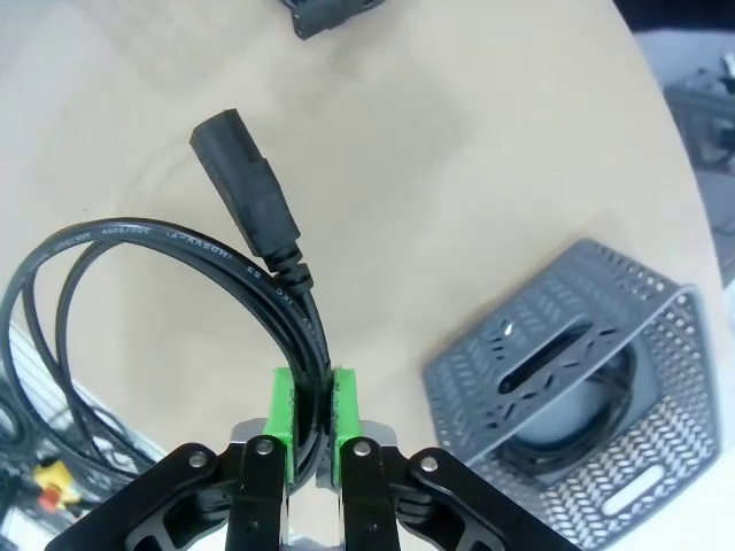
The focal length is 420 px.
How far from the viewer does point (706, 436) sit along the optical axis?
335 mm

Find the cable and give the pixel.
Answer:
(161, 242)

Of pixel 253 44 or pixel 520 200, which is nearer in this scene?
pixel 253 44

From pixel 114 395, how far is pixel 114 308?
10.2 cm

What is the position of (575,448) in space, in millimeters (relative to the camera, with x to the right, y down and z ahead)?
(240, 188, 416)

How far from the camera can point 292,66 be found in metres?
0.252

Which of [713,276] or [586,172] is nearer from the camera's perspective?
[586,172]

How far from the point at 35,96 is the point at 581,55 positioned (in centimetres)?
43.3

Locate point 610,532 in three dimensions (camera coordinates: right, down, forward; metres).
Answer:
(0.277, 0.283, 0.361)

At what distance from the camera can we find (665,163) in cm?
30.4

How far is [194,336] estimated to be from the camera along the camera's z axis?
0.330m

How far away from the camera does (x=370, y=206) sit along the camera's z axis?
300mm

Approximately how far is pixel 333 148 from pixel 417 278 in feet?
0.392

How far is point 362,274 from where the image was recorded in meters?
0.322

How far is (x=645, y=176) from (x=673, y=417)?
0.982ft

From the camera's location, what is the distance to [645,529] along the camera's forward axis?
60.2 centimetres

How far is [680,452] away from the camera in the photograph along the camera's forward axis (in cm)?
36.0

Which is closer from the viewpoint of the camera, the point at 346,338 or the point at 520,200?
the point at 520,200
